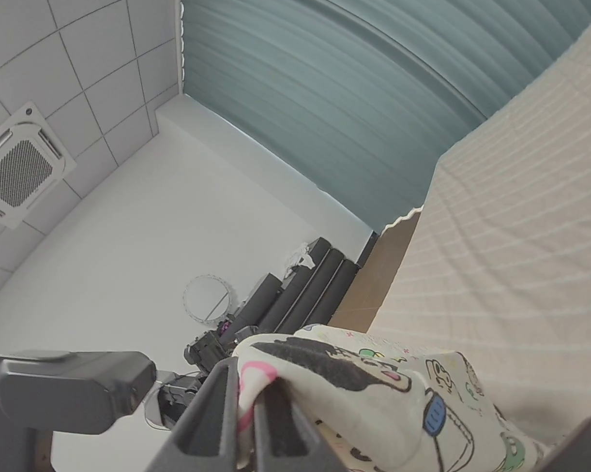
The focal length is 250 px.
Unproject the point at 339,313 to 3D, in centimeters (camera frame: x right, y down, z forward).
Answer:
(43.3, 73.5, 239.6)

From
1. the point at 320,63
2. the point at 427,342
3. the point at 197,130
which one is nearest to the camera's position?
the point at 427,342

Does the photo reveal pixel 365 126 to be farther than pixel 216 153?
No

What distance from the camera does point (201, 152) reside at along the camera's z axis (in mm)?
2636

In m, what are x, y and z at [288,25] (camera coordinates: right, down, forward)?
(0.023, -1.534, 1.516)

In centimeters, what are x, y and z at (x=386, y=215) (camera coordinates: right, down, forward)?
(94.0, -20.1, 259.2)

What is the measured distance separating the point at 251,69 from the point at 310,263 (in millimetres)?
1918

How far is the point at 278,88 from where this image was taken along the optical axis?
203.1 centimetres

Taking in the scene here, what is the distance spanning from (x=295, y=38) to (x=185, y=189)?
75.17 inches

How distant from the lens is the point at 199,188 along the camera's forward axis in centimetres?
268.2

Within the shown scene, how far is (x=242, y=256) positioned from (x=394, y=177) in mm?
1676

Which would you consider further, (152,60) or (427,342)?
(152,60)

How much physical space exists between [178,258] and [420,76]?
8.557ft

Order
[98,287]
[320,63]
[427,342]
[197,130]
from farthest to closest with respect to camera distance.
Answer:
[197,130] → [98,287] → [320,63] → [427,342]

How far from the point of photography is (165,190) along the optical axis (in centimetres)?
255.8

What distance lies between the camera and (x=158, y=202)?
2.50m

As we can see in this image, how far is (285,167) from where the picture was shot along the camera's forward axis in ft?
9.06

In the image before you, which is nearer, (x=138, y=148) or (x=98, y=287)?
(x=98, y=287)

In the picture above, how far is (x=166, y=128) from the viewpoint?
2642 millimetres

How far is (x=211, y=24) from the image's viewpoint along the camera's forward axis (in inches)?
68.14

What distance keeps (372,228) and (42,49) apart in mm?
3405

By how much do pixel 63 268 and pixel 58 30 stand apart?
7.613 ft

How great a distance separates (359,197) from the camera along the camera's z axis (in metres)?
2.60
